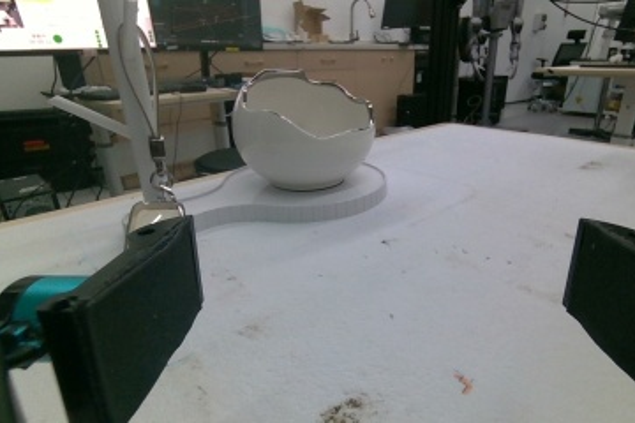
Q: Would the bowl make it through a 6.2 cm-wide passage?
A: No
